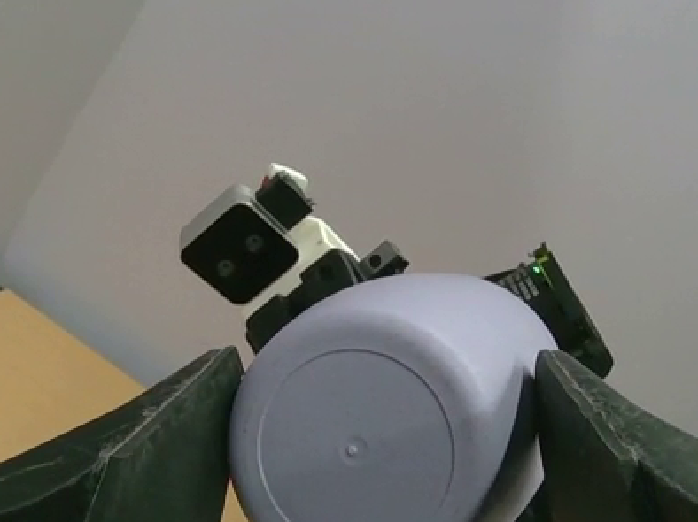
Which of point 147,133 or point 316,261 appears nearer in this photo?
point 316,261

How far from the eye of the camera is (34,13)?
2.064 ft

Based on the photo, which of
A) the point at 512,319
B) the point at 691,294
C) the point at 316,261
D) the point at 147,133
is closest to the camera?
the point at 512,319

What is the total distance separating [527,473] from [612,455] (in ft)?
0.161

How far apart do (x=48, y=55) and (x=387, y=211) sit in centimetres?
36.3

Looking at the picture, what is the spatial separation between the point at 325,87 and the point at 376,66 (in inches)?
2.34

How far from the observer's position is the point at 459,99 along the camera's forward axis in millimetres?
715

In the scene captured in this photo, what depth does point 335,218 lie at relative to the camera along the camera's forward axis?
782 mm

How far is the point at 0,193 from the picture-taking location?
2.565 ft

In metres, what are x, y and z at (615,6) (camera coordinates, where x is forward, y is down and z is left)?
(0.657, -0.248, -0.259)

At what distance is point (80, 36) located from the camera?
709 millimetres

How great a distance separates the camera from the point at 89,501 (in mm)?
83

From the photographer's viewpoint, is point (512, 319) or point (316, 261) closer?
point (512, 319)

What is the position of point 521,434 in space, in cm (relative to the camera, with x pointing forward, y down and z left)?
(13.1, 3.4, -3.3)

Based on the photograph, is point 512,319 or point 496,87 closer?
point 512,319

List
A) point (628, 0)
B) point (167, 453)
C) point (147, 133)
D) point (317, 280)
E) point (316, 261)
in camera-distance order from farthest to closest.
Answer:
1. point (147, 133)
2. point (628, 0)
3. point (316, 261)
4. point (317, 280)
5. point (167, 453)

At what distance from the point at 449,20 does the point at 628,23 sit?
17.5 centimetres

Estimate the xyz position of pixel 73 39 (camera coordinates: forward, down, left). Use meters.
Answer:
(0.705, -0.214, 0.266)

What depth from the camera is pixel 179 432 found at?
4.46 inches

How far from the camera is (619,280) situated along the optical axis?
2.391 feet

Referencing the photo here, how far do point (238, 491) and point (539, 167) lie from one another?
64.0 cm

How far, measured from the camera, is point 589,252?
0.728m

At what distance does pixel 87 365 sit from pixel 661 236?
0.663m
